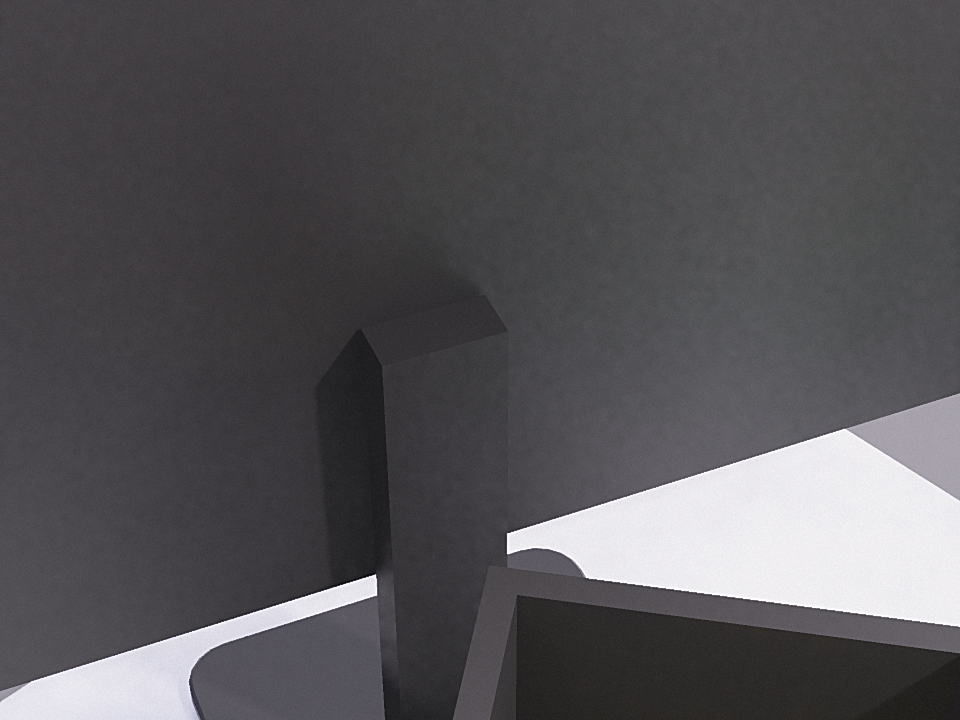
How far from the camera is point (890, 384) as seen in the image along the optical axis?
970mm

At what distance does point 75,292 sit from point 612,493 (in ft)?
1.00

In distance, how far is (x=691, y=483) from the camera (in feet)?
3.71

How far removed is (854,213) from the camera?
882mm

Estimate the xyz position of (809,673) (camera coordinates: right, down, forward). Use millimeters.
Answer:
(130, 124, 778)

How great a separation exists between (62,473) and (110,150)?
15.4cm

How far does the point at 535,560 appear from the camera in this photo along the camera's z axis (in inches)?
42.26

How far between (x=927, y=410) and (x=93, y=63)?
167.0 cm

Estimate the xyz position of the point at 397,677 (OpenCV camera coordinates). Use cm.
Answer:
(-3.9, 14.9, 92.2)

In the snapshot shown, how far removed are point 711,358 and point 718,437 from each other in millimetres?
54

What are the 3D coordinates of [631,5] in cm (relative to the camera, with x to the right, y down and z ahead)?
(5.8, -13.6, 75.7)

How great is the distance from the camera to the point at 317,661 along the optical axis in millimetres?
1022

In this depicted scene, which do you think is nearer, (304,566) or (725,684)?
(725,684)

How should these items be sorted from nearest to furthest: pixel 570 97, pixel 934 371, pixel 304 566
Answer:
pixel 570 97 < pixel 304 566 < pixel 934 371

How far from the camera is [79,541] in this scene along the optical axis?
82.1 centimetres

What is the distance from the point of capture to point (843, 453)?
1148mm

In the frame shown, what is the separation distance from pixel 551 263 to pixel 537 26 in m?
0.12

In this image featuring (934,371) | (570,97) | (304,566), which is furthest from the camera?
(934,371)

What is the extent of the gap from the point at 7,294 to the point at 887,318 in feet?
1.39

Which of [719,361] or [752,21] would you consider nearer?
[752,21]

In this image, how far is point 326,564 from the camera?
2.923 ft

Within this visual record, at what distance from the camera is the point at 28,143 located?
27.19 inches
